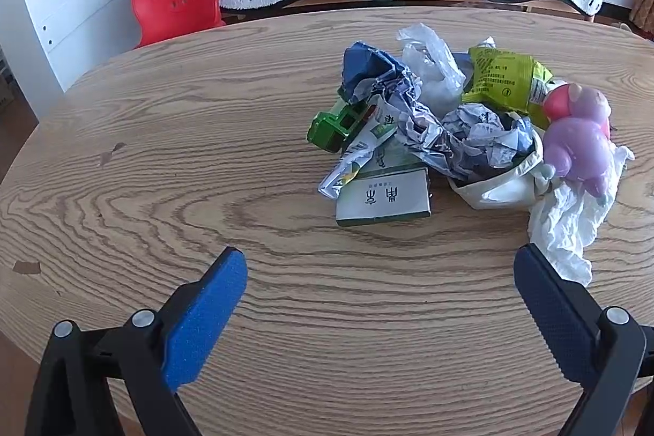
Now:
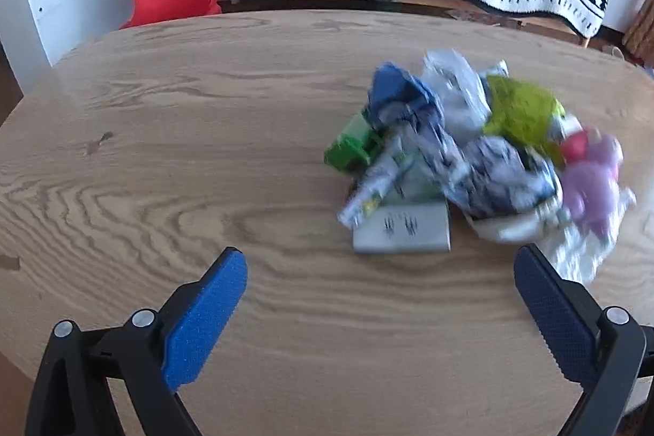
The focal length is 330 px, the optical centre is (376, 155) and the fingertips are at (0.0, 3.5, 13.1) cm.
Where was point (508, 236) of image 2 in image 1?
[493, 198]
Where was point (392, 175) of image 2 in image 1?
[371, 147]
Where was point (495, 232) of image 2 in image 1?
[480, 196]
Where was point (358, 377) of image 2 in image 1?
[350, 350]
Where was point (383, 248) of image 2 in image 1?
[365, 217]
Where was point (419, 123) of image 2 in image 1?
[389, 94]
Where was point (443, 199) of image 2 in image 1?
[423, 166]
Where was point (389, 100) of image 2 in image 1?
[361, 76]
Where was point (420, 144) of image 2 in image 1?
[390, 113]
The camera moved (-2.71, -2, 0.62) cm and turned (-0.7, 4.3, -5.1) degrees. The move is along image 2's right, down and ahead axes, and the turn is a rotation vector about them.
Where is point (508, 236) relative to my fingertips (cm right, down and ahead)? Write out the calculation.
Same point in image 1: (493, 198)
Lens distortion: too large to triangulate
Estimated depth ≈ 18.6 cm
Right of the camera ≈ 8.1 cm
Down from the camera ≈ 4.9 cm
From the fingertips = (right, down, depth) − fingertips = (8.1, 4.9, 18.6) − (0.0, 3.5, 13.1) = (8.1, 1.4, 5.5) cm
Would the fingertips close on that exact spot? no
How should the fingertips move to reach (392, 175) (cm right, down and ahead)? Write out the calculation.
Same point in image 1: (371, 147)
Lens distortion: small
Corrected for the turn = (371, 147) rotated by (0.7, -4.3, 5.1) degrees = (347, 141)
Parallax in x = 347 − 392 = -45 px
Pixels from centre = 347 − 376 = -29 px
Depth = (focal length × move right − pixels from centre × move ahead) ÷ parallax = (330 × (-2.71) − (-29) × 0.62) ÷ (-45) = (-894.3 − (-17.98)) ÷ (-45) = -876.32 ÷ (-45) = 19.5 cm
Right of the camera = (x − centre x) × depth ÷ focal length = (392 − 376) × 19.5 ÷ 330 = 0.9 cm
Down from the camera = (y − centre y) × depth ÷ focal length = (175 − 155) × 19.5 ÷ 330 = 1.2 cm
From the fingertips = (right, down, depth) − fingertips = (0.9, 1.2, 19.5) − (0.0, 3.5, 13.1) = (0.9, -2.3, 6.4) cm
Would the fingertips close on that exact spot? no
